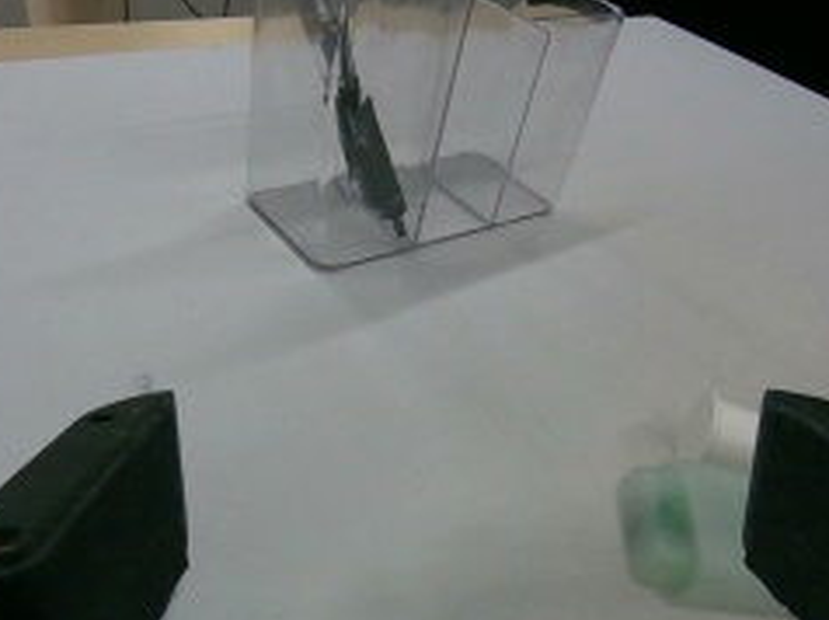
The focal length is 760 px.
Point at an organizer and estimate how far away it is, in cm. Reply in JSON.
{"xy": [506, 102], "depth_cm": 27.0}
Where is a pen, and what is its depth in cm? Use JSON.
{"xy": [367, 148], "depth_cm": 24.6}
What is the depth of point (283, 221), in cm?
27.7
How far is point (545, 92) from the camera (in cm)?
28.0
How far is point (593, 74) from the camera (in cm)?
29.2
